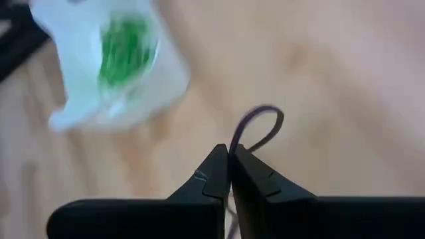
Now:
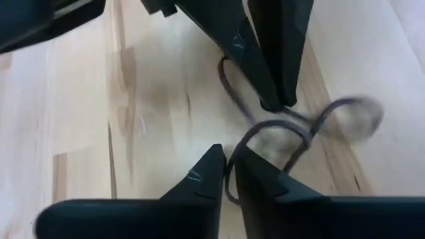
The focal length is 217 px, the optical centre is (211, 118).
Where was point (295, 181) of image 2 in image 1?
on the gripper
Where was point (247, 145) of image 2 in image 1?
on the gripper
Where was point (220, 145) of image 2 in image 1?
on the gripper
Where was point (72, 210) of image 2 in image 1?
on the gripper
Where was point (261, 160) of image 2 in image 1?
on the gripper
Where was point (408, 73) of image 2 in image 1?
out of view
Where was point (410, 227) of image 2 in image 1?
on the gripper
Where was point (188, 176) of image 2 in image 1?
on the gripper
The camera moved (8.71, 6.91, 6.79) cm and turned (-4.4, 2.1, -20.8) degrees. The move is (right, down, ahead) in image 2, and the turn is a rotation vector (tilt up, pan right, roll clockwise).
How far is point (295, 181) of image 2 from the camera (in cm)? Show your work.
Same point in image 1: it moves with the camera, so can't triangulate
Depth ≈ 6.8 cm
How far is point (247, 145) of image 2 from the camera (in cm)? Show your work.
Same point in image 1: it moves with the camera, so can't triangulate
Depth ≈ 11.7 cm
